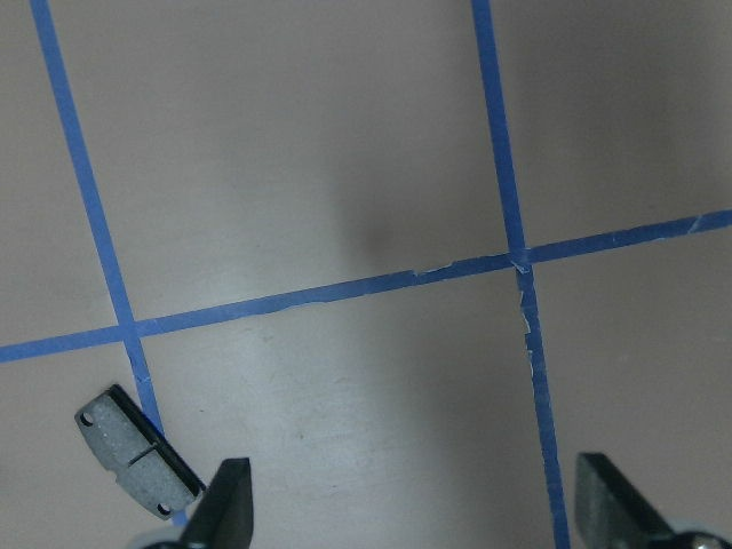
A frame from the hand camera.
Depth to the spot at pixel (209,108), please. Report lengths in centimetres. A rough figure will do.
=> 30 cm
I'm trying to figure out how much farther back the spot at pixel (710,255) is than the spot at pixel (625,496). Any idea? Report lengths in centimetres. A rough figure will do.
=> 20 cm
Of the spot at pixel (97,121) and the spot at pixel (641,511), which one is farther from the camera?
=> The spot at pixel (97,121)
